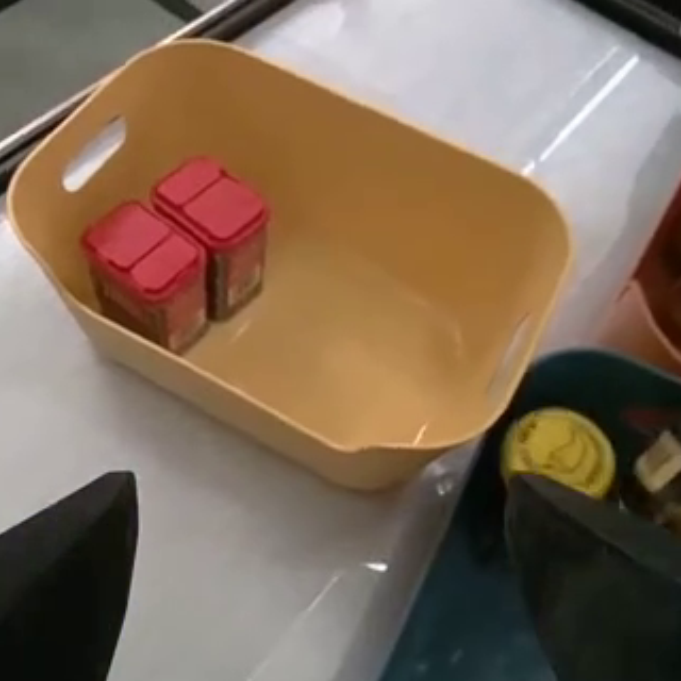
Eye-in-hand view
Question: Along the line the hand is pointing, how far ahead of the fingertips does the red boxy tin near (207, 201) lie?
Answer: about 331mm

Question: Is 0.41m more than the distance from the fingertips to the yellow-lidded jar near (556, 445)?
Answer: yes

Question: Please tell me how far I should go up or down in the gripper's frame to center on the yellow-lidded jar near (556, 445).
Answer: down 83mm

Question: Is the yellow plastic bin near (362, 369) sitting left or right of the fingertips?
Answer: right

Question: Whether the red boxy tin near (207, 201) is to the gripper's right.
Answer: no

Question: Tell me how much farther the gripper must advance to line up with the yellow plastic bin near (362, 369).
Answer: about 339mm

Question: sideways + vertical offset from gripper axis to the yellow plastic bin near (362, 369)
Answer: right 52mm, down 90mm

